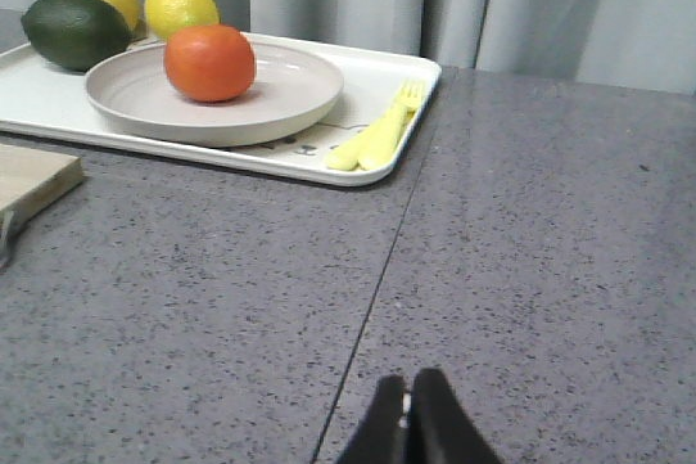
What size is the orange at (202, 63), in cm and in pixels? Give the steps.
Real size ≈ 6.8 cm
Edge pixels: (165, 63), (254, 63)
Apparent size = 254 − 165 = 89 px
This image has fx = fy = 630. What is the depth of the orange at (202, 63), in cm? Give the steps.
Distance = focal length × real size ÷ apparent size = 630 × 6.8 ÷ 89 = 48.1 cm
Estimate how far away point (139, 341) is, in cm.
29.2
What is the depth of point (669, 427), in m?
0.274
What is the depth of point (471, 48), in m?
0.659
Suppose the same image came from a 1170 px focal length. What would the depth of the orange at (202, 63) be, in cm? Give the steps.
Distance = focal length × real size ÷ apparent size = 1170 × 6.8 ÷ 89 = 89.4 cm
